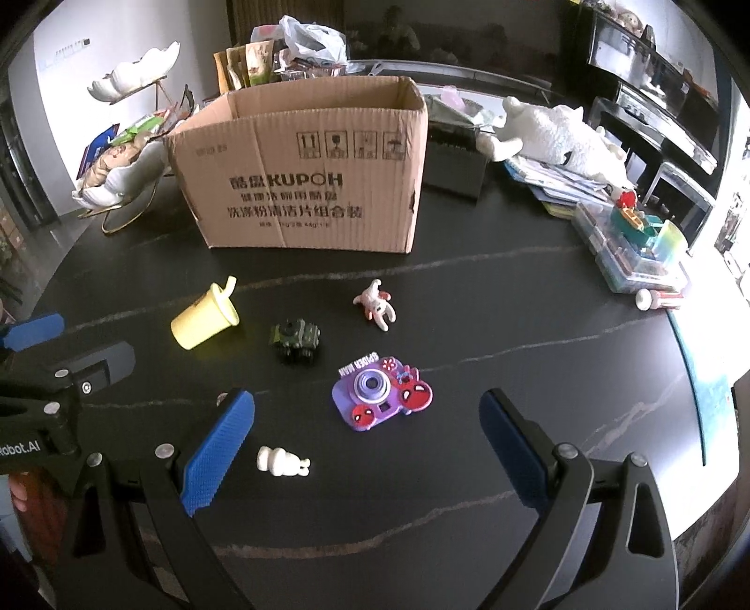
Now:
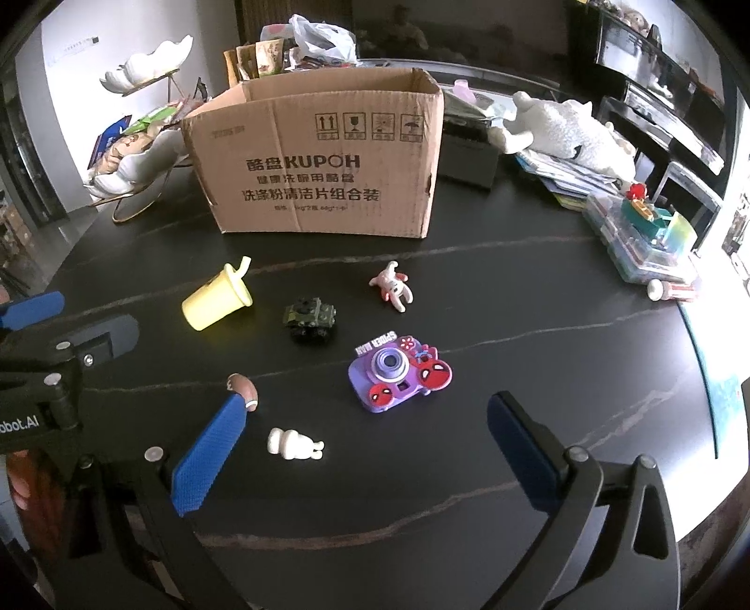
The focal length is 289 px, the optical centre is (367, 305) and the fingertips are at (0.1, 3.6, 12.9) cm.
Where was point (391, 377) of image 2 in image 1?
[372, 399]
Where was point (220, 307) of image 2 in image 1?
[208, 327]
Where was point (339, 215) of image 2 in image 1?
[323, 231]
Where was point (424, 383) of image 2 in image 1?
[405, 404]
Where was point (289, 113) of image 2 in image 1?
[271, 132]
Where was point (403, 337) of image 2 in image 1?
[385, 358]
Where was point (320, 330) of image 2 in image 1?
[305, 350]
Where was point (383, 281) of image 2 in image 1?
[366, 300]
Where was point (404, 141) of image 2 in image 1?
[386, 160]
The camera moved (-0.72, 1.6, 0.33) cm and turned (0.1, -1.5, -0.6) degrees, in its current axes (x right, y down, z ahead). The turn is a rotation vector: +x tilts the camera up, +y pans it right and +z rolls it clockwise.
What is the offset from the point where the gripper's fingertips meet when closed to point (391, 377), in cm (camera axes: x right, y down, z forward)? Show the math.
Match in image 1: (372, 399)
Lens distortion: too large to triangulate
Depth ≈ 18.1 cm
Right of the camera = (x − centre x) × depth ÷ focal length = (391 − 367) × 18.1 ÷ 289 = 1.5 cm
Down from the camera = (y − centre y) × depth ÷ focal length = (377 − 305) × 18.1 ÷ 289 = 4.5 cm
Offset = (right, down, depth) − fingertips = (1.5, 4.5, 18.1) − (0.1, 3.6, 12.9) = (1.4, 0.9, 5.2) cm
Would closing now pinch that exact spot? no
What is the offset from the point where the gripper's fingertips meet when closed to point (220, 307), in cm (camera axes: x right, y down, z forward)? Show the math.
Match in image 1: (208, 327)
Lens distortion: too large to triangulate
Depth ≈ 21.6 cm
Right of the camera ≈ -12.1 cm
Down from the camera ≈ 0.1 cm
Offset = (right, down, depth) − fingertips = (-12.1, 0.1, 21.6) − (0.1, 3.6, 12.9) = (-12.2, -3.5, 8.7) cm
Would closing now pinch that exact spot? no
